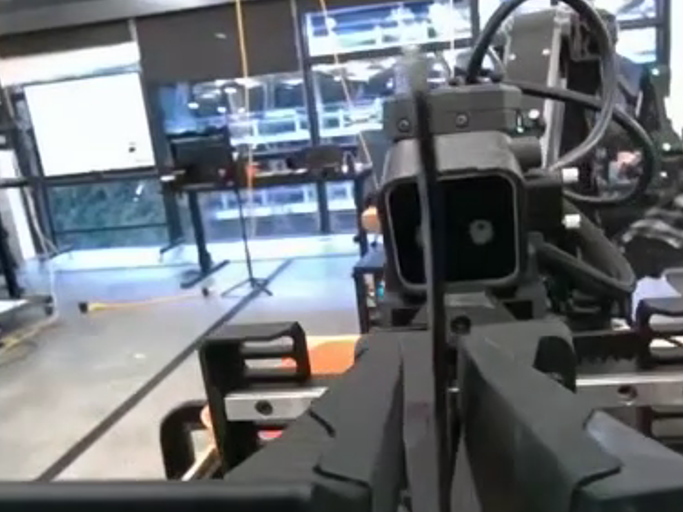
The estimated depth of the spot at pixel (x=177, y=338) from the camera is 11.4 feet.
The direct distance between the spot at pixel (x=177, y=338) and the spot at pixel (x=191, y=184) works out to 4.2 feet.
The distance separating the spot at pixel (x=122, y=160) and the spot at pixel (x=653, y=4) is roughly 13.5 feet.
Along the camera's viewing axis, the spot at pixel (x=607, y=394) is 0.6 feet out.
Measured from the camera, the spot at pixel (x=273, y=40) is 14.5 feet away.
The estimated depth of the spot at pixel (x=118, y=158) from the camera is 15.7 feet.
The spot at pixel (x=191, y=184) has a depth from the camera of 14.0 feet.
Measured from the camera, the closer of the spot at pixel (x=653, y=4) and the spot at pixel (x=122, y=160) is the spot at pixel (x=653, y=4).
